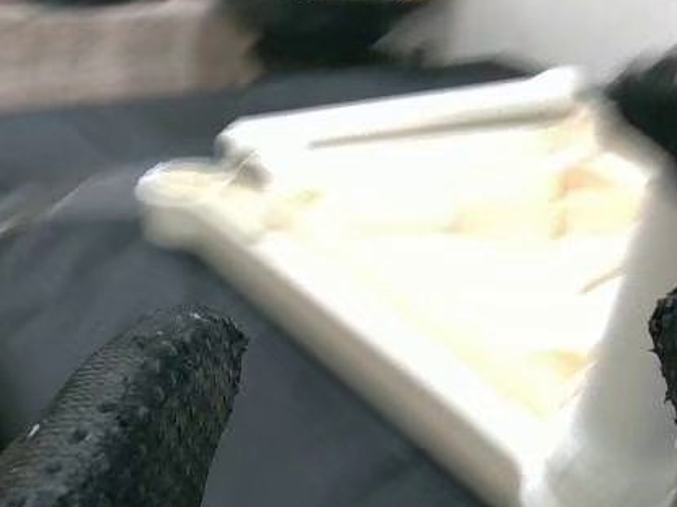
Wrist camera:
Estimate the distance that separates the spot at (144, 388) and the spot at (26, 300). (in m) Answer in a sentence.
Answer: Measured in 3D, the distance from the spot at (144, 388) to the spot at (26, 300) is 0.38 metres.
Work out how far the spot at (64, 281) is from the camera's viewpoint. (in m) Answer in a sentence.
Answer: The range from the camera to the spot at (64, 281) is 0.43 metres.
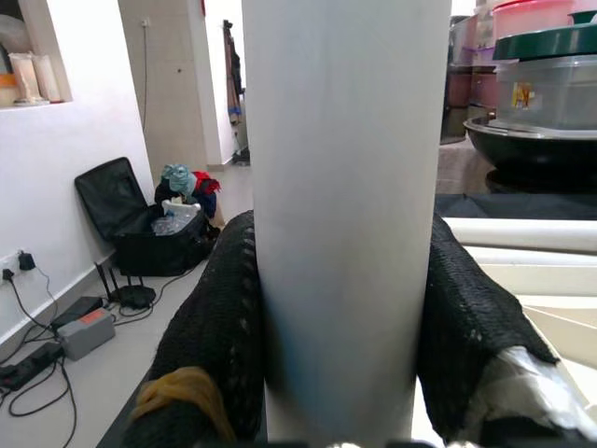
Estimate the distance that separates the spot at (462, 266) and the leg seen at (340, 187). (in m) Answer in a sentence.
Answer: Measured in 3D, the distance from the spot at (462, 266) to the leg seen at (340, 187) is 0.03 metres.
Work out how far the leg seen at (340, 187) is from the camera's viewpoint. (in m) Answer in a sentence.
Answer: The range from the camera to the leg seen at (340, 187) is 0.06 metres.
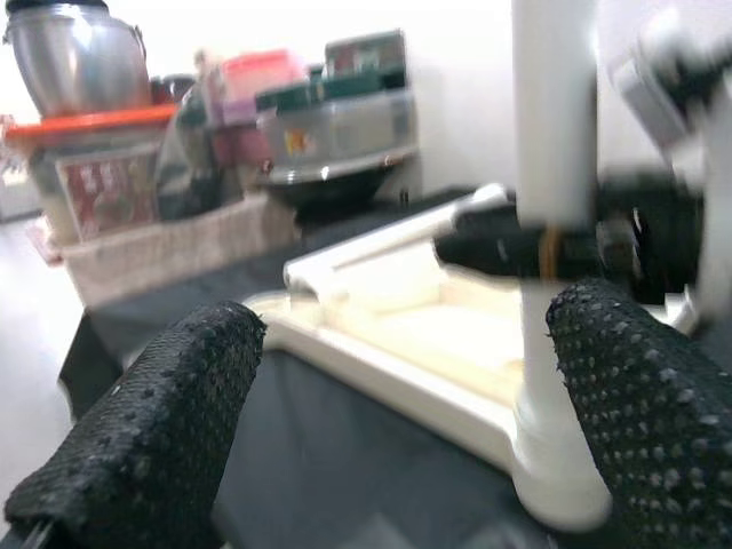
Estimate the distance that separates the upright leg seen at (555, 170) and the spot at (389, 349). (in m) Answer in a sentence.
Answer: Measured in 3D, the distance from the upright leg seen at (555, 170) to the spot at (389, 349) is 0.26 metres.
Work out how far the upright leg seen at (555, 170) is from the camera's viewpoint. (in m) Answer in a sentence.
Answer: The range from the camera to the upright leg seen at (555, 170) is 0.20 metres.
